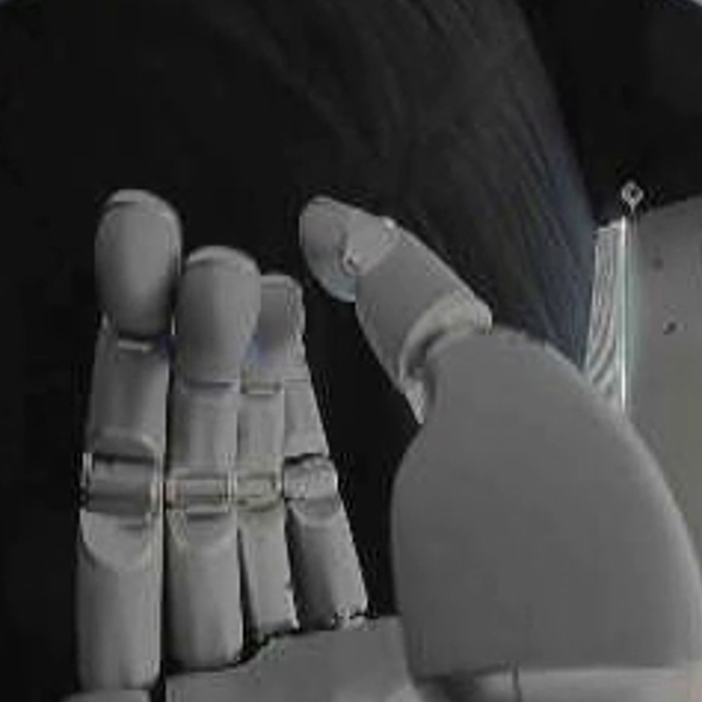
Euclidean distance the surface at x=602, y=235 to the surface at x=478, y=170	7.9 feet
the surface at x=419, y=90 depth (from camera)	3.5 feet
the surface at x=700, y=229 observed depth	7.2 feet
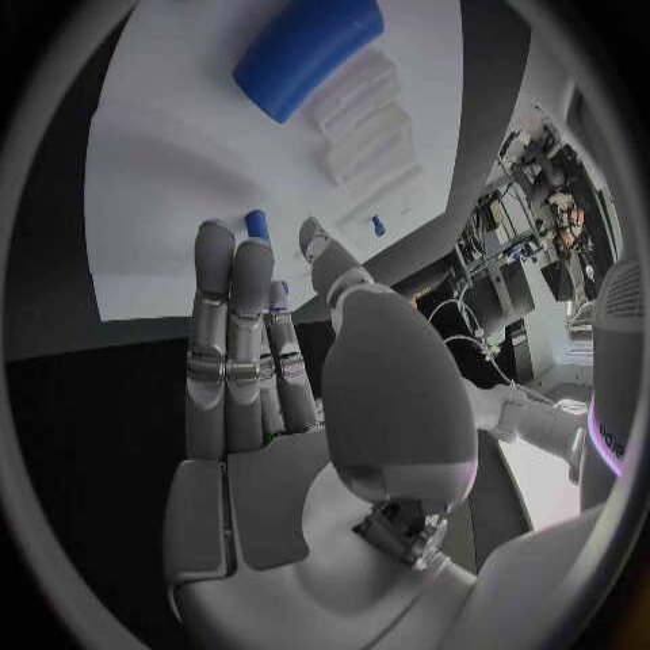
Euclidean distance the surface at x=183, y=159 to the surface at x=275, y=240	0.4 feet
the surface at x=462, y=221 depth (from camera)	1.1 feet
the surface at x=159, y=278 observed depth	0.5 feet
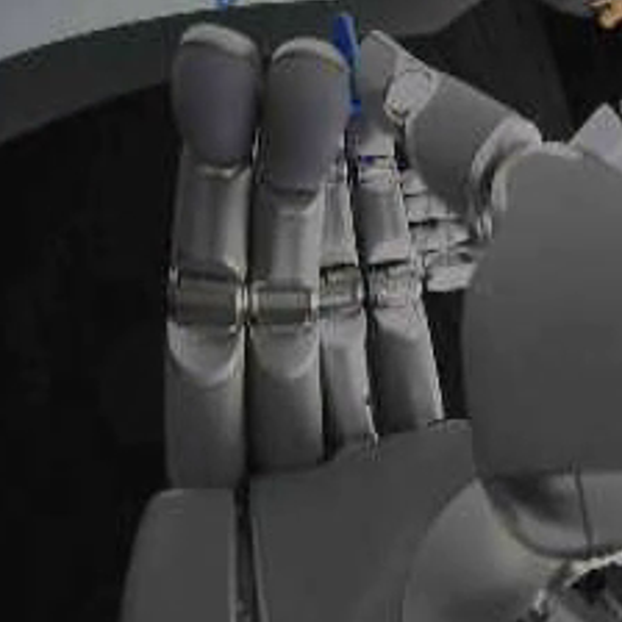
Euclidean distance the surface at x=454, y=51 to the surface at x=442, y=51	0.3 feet
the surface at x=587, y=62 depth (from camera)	6.3 feet
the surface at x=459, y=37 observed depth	3.8 feet
